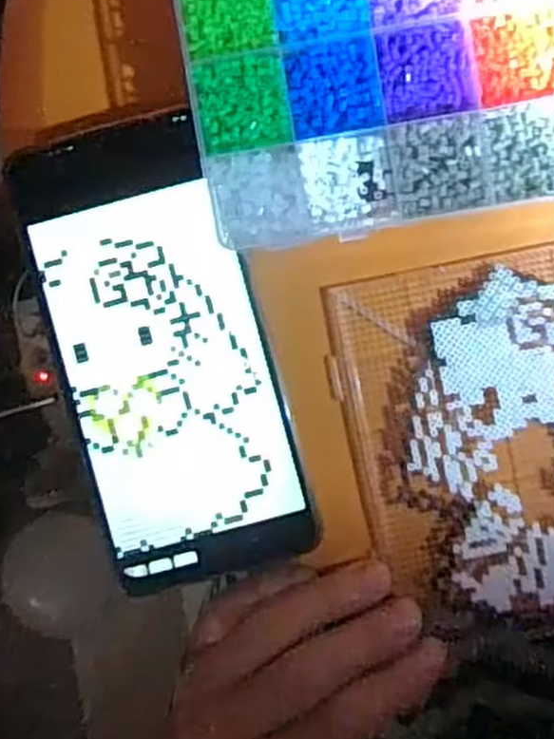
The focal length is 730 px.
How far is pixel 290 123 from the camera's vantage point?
0.780ft

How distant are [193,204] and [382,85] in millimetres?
78

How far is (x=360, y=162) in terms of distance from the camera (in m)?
0.24

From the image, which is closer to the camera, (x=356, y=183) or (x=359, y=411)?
(x=356, y=183)

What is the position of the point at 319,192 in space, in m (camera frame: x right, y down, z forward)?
(0.015, -0.061, 0.243)

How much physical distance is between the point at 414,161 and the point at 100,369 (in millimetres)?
134

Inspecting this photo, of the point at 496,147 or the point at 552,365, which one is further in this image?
the point at 552,365

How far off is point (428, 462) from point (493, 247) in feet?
0.27

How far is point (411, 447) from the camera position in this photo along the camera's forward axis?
0.886ft

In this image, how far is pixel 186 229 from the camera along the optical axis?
25.6 cm

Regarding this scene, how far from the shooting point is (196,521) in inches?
10.82

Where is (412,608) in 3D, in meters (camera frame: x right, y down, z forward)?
(0.050, 0.085, 0.277)

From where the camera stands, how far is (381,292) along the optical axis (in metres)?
0.27

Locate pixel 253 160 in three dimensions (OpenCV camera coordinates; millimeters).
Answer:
(-8, -72, 241)

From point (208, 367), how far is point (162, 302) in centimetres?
2.9

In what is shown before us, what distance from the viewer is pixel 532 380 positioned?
0.26 m

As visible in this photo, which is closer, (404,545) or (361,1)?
(361,1)

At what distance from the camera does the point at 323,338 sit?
0.896ft

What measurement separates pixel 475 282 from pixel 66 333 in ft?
0.49

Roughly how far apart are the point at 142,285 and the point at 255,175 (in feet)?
0.19

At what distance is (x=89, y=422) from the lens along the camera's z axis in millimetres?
269
